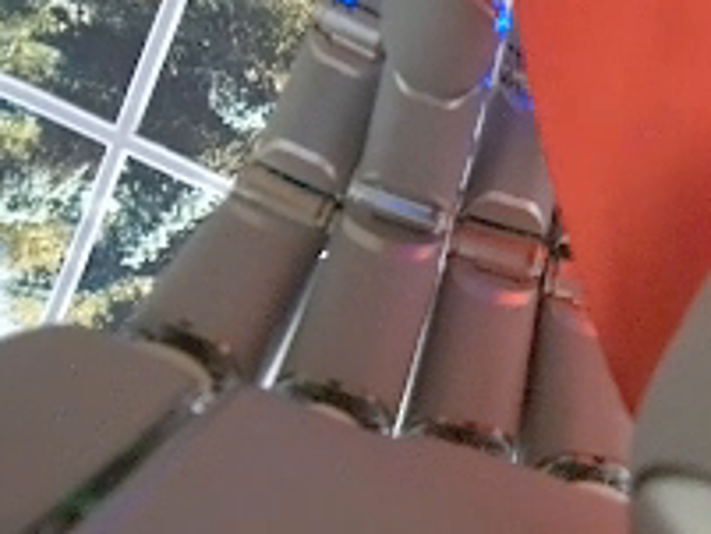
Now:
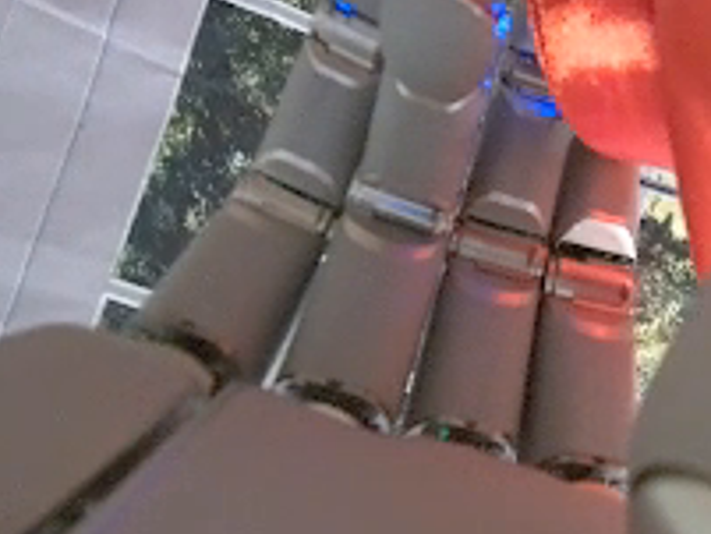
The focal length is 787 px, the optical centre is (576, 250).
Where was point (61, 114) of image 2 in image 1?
out of view
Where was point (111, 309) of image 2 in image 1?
out of view
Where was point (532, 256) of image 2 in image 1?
moved
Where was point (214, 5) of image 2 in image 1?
out of view
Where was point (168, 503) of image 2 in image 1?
on the gripper
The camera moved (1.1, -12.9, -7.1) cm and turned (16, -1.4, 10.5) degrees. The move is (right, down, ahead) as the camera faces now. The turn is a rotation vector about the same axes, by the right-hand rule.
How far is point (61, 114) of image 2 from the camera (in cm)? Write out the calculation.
Same point in image 1: out of view, so can't triangulate
Estimated depth ≈ 51.3 cm
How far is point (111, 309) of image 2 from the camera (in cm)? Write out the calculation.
Same point in image 1: out of view, so can't triangulate
Estimated depth ≈ 51.8 cm
